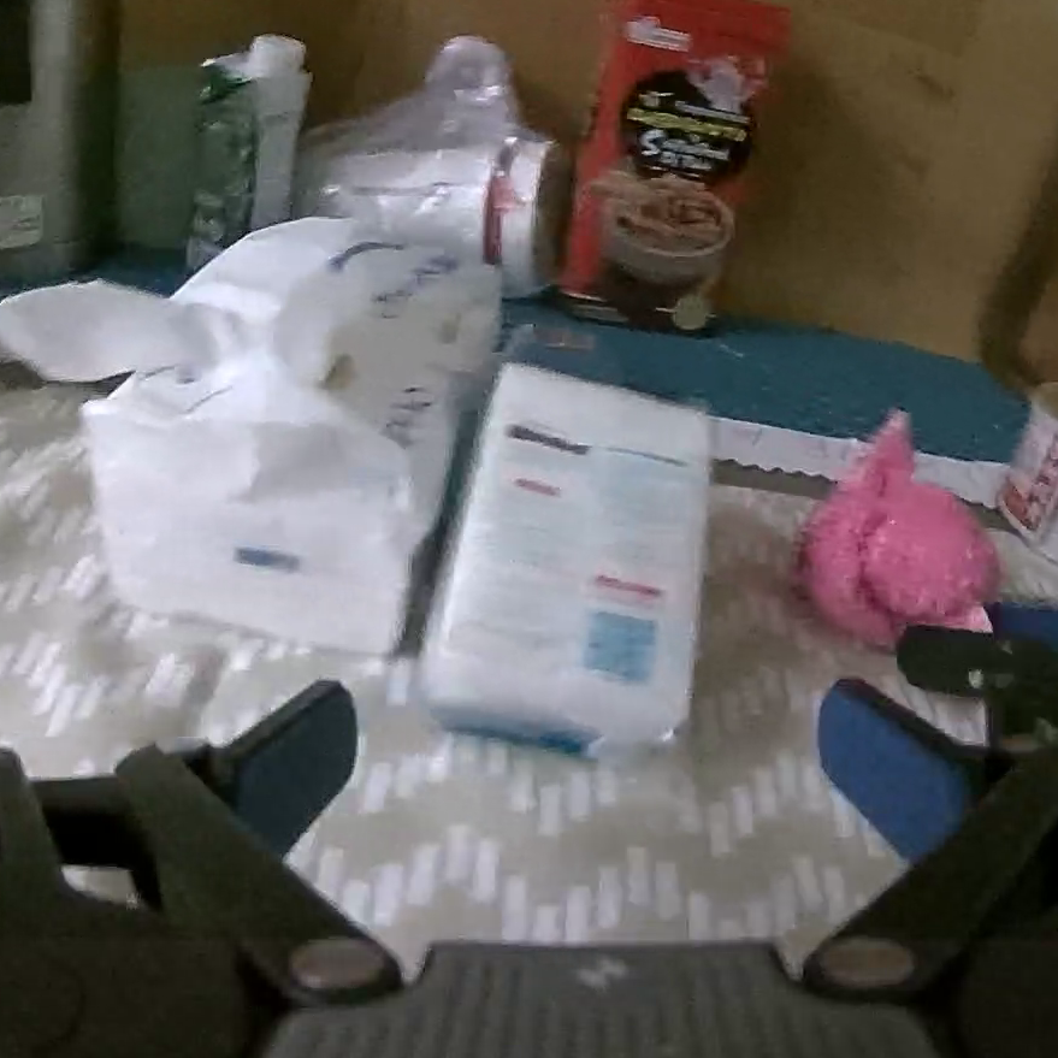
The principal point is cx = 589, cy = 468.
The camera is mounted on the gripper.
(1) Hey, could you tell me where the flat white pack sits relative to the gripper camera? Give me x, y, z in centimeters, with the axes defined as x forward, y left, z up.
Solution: (20.6, 0.6, -1.8)
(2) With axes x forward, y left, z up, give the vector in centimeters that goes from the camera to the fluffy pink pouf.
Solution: (24.6, -8.4, -2.0)
